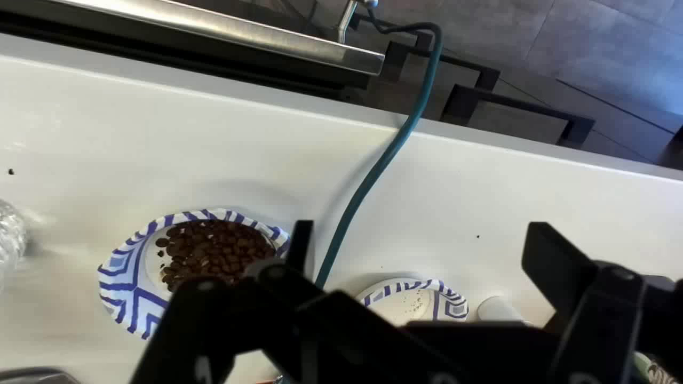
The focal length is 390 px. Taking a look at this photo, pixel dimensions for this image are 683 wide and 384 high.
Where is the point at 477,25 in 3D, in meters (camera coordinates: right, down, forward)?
(0.487, -0.619, 1.438)

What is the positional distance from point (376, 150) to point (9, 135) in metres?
0.244

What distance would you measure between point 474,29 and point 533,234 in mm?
1489

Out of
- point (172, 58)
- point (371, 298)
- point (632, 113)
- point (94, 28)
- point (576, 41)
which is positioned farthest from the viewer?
point (632, 113)

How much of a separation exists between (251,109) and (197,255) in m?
0.130

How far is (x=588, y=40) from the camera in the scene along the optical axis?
156.1cm

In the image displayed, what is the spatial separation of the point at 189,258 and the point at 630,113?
2.048 metres

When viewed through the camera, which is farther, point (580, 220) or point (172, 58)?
point (580, 220)

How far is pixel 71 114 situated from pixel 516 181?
14.23 inches

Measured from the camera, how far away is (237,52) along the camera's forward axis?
11.54 inches

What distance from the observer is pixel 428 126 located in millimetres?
336

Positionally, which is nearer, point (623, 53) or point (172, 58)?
point (172, 58)

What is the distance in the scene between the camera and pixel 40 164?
10.07 inches

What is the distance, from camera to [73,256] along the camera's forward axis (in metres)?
0.299

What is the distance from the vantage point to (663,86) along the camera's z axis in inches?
69.88

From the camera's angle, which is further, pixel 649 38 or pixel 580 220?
pixel 649 38

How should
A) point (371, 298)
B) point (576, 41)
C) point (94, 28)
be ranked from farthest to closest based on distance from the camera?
point (576, 41) → point (371, 298) → point (94, 28)

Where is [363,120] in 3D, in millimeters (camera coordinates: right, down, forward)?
(15, -56, 303)

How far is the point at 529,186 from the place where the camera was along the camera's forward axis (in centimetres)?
38.2

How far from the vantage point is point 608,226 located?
0.445 meters

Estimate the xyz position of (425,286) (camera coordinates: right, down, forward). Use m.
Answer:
(0.077, 0.089, 0.374)

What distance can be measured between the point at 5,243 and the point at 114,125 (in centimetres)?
10.5

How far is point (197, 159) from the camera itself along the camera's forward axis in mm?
281
